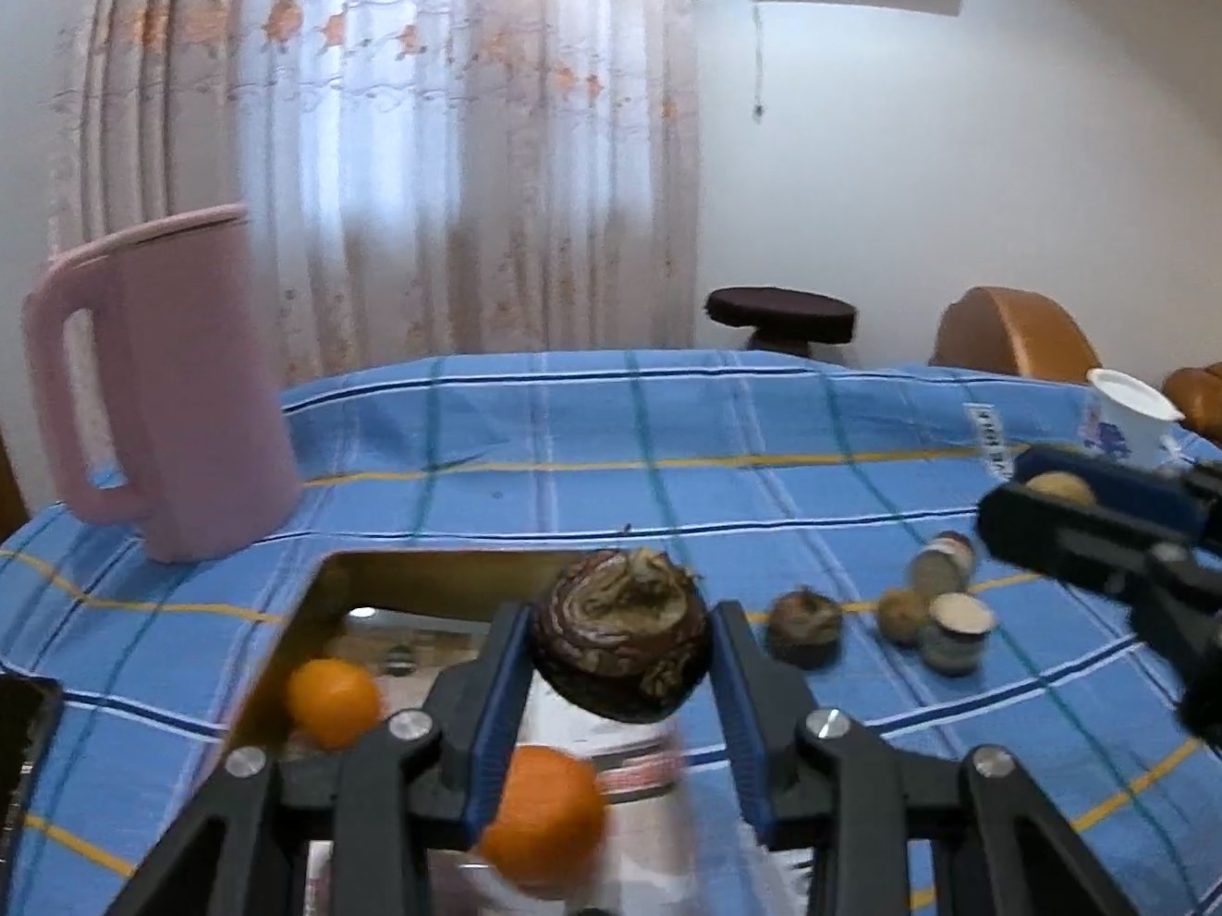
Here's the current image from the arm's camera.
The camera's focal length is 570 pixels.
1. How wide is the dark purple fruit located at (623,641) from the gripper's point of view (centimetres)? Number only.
3.5
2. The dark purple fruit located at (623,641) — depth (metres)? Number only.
0.104
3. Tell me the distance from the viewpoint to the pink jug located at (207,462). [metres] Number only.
0.279
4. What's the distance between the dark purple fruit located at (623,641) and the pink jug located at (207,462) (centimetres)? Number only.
30.9
